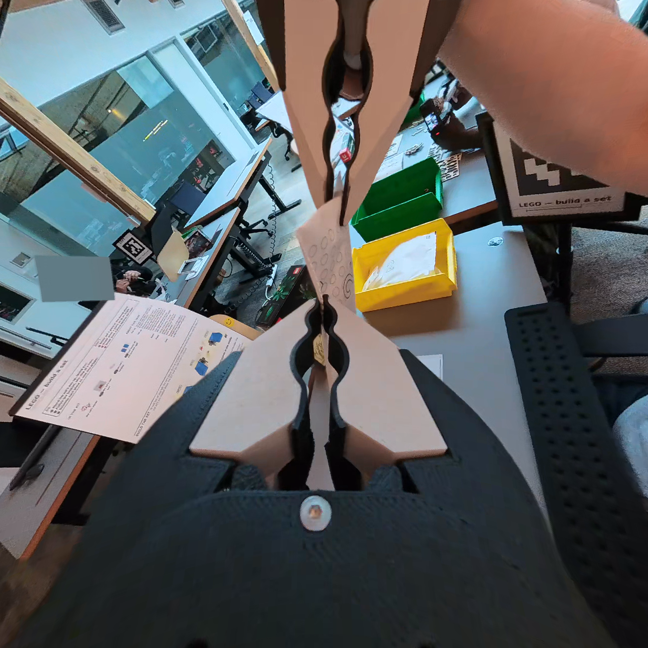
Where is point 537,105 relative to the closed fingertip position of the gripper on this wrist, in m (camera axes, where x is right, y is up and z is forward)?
(0.175, 0.164, 0.069)

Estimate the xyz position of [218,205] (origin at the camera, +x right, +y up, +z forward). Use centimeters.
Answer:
(-98.2, 110.1, 252.3)

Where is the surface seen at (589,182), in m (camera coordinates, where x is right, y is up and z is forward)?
(0.529, 0.282, 0.541)

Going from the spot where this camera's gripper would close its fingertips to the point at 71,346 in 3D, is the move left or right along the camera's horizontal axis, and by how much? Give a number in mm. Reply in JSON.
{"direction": "left", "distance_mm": 507}

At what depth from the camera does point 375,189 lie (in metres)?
1.03

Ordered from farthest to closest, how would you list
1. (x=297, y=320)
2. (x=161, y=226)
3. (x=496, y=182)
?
(x=161, y=226), (x=496, y=182), (x=297, y=320)

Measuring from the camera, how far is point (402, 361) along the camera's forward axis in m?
0.09

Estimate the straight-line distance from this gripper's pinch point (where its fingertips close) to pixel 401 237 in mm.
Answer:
747

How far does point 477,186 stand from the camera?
86.5cm

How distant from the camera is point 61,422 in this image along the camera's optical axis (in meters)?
0.47

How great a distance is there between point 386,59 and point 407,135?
1.50 meters

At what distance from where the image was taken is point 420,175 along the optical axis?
95.8 cm

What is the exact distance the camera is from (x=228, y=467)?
0.202 feet

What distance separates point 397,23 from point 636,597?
60.6 cm

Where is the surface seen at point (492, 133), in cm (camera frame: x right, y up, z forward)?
(34.5, 38.8, 55.5)

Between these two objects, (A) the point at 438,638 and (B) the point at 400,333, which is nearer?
(A) the point at 438,638

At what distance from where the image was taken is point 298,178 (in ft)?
13.66

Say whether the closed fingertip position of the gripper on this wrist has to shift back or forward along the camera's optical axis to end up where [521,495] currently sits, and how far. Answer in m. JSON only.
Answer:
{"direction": "back", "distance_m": 0.097}

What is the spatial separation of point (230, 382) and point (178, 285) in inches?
90.82

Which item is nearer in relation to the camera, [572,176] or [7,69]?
[572,176]

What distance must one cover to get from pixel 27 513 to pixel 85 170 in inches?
105.56

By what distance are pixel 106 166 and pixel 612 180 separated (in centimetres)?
539.8

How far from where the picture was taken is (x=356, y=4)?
0.450ft

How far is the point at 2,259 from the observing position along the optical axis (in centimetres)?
325.1

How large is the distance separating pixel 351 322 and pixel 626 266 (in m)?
1.68

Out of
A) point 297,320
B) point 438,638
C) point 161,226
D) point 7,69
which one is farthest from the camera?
point 7,69

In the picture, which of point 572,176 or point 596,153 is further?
point 572,176
